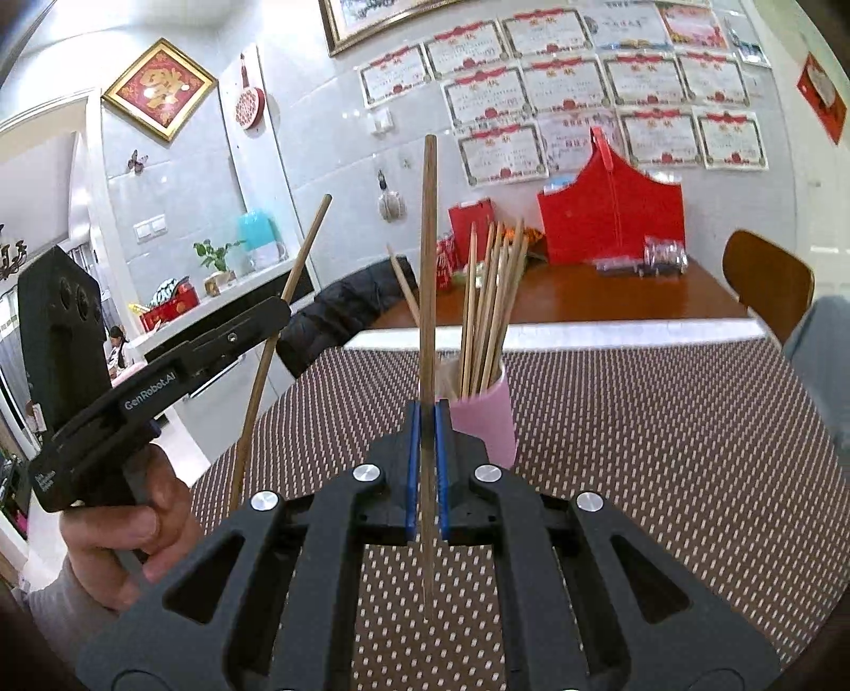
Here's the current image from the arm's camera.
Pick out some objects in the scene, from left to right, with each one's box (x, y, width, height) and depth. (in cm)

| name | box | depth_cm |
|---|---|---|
| red box | [140, 284, 59, 49] | 100.7 |
| green potted plant | [193, 239, 51, 57] | 119.9 |
| black jacket | [277, 257, 139, 120] | 84.9 |
| red bag | [436, 235, 22, 55] | 87.5 |
| pink cup | [449, 367, 68, 102] | 26.8 |
| red bag | [449, 198, 46, 69] | 94.5 |
| red bag | [538, 128, 147, 136] | 70.7 |
| clear plastic bag | [644, 237, 44, 37] | 64.2 |

